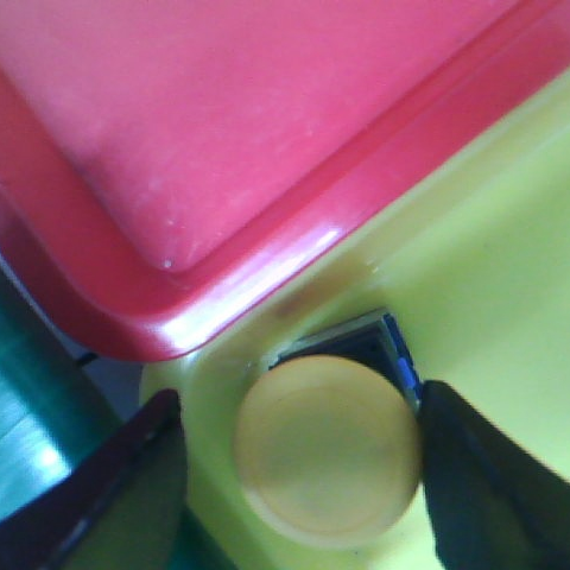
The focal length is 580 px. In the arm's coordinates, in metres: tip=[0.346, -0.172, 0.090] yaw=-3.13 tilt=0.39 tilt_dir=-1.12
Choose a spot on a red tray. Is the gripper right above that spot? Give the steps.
Red tray: pixel (159, 157)
Where the gripper would land: (311, 431)
Offset right in the picture: about -0.061 m
Offset up in the picture: about 0.071 m
Picture right, in the arm's axes = (cos(yaw), sin(yaw)) = (cos(-3.13), sin(-3.13)) = (-1.000, -0.012)
Picture up, in the arm's axes = (-sin(yaw), cos(yaw)) = (0.012, -1.000)
Move = offset right * picture right + offset up * picture up = -0.061 * (-1.000, -0.012) + 0.071 * (0.012, -1.000) = (0.062, -0.070) m
Target = tip + move = (0.346, -0.172) + (0.062, -0.070) = (0.408, -0.242) m
Length of the move = sqrt(0.062^2 + (-0.070)^2) = 0.094 m
Lined up (within 0.02 m)? 0.094 >= 0.02, so no
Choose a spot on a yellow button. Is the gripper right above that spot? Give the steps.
Yellow button: pixel (328, 457)
Where the gripper would land: (311, 431)
Offset right in the picture: about 0.003 m
Offset up in the picture: about -0.004 m
Picture right, in the arm's axes = (cos(yaw), sin(yaw)) = (cos(-3.13), sin(-3.13)) = (-1.000, -0.012)
Picture up, in the arm's axes = (-sin(yaw), cos(yaw)) = (0.012, -1.000)
Move = offset right * picture right + offset up * picture up = 0.003 * (-1.000, -0.012) + (-0.004) * (0.012, -1.000) = (-0.003, 0.004) m
Target = tip + move = (0.346, -0.172) + (-0.003, 0.004) = (0.343, -0.168) m
Length of the move = sqrt((-0.003)^2 + 0.004^2) = 0.005 m
Lined up (within 0.02 m)? 0.005 < 0.02, so yes
